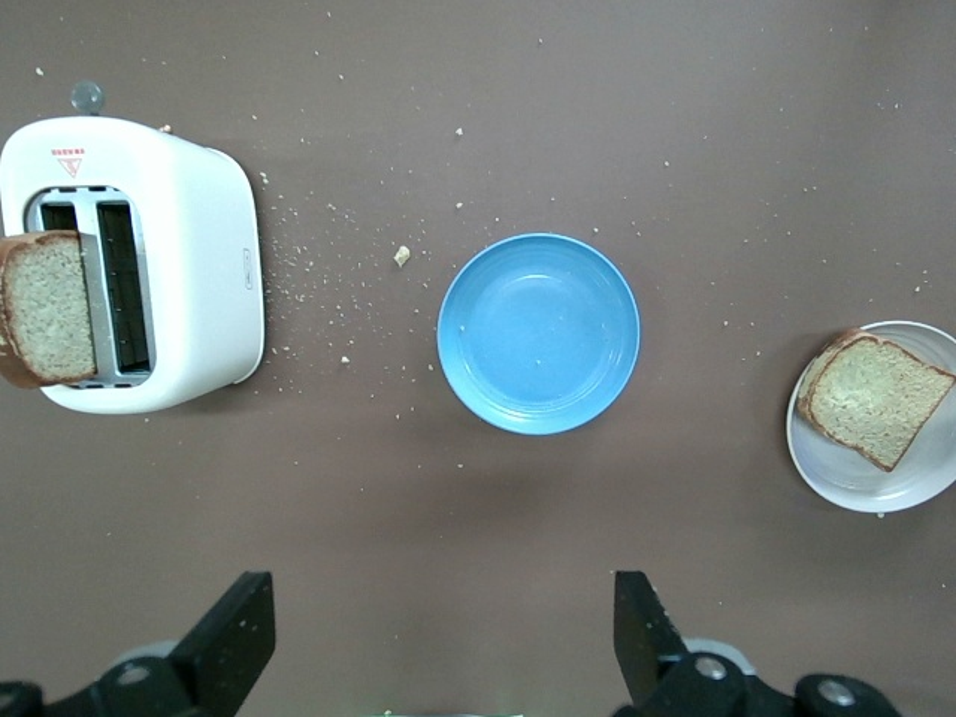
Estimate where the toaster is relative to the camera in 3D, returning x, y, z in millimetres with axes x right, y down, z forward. (-237, -115, 423)
